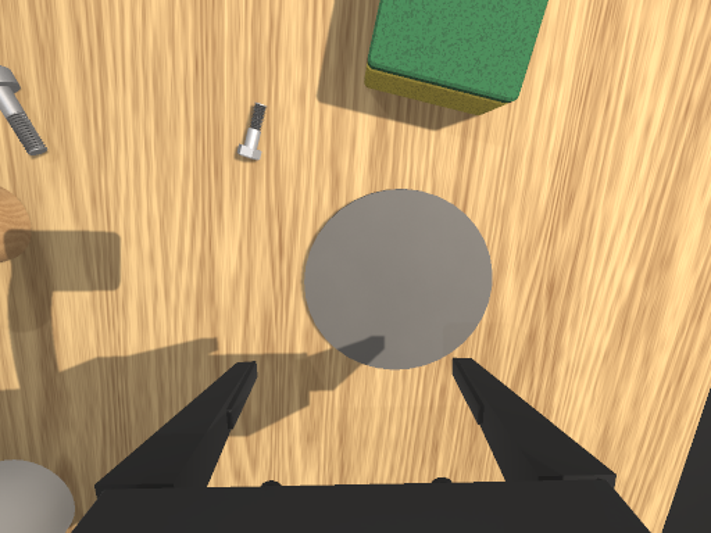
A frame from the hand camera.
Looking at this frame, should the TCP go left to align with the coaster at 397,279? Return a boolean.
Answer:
False
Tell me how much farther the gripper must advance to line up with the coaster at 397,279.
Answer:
Around 5.3 centimetres to go.
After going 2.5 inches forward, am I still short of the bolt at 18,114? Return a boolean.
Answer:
False
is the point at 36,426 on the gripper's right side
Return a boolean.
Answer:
False
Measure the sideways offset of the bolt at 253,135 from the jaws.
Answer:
Approximately 4.5 centimetres left.
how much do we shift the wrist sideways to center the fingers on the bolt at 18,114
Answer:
Just about 14.6 centimetres left.
